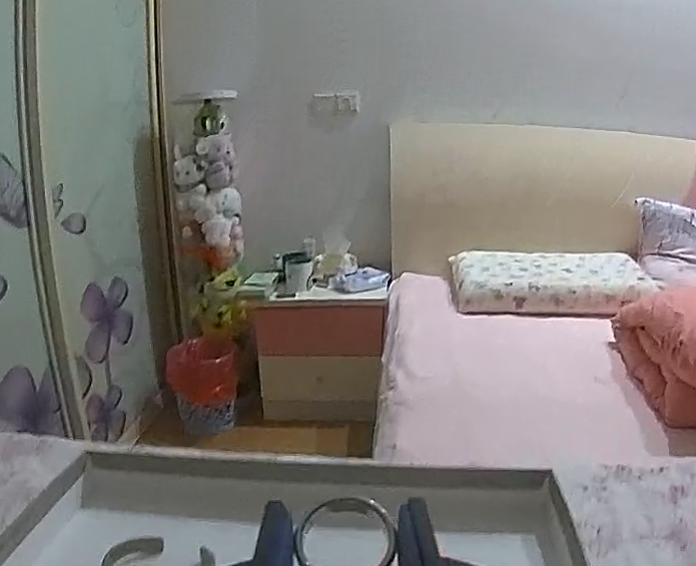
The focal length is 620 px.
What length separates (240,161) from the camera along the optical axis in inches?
90.91

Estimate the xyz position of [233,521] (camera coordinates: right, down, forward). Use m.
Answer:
(-0.074, 0.152, 0.372)

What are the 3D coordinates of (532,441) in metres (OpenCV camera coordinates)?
(0.344, 0.288, 1.083)

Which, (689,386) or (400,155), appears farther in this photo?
(400,155)

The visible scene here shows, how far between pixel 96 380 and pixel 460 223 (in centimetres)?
135.5

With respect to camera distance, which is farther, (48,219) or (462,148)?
(462,148)

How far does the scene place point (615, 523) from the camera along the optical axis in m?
0.35

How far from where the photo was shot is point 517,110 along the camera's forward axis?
7.117 feet

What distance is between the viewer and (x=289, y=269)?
2.17m

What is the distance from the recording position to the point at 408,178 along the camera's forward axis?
2.21 metres

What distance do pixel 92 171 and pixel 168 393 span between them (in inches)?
37.17

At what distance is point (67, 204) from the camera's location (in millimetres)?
1654

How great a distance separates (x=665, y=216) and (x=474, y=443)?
4.635 feet

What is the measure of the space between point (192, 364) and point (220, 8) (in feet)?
4.46

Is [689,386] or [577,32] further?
[577,32]

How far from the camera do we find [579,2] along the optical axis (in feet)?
6.75

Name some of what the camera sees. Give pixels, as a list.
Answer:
- dark metal bangle (345, 542)

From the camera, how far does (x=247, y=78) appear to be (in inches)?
88.38
